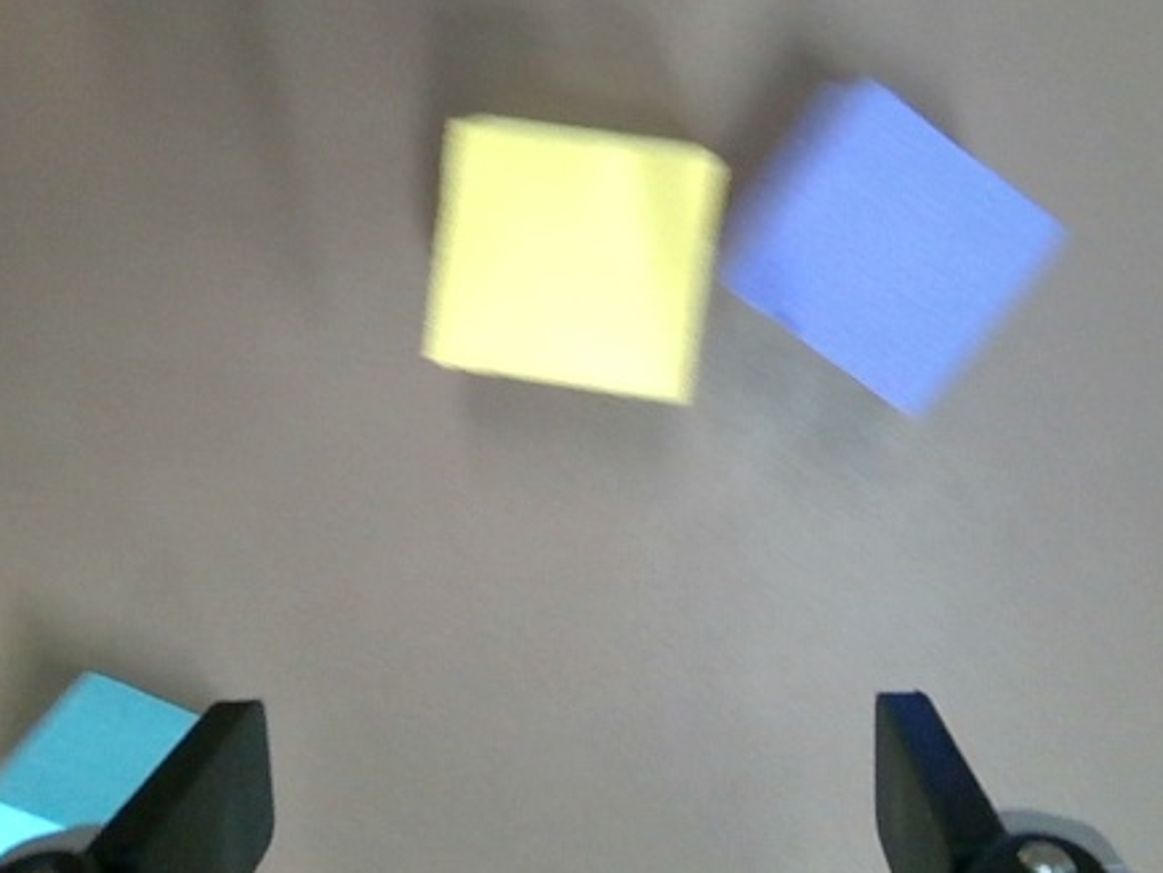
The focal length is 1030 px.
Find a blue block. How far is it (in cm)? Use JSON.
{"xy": [876, 243], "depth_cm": 24.6}
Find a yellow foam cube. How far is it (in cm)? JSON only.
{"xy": [573, 235], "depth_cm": 24.4}
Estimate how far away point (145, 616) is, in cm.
33.0
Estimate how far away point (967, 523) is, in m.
0.327
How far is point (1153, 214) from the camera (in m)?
0.305
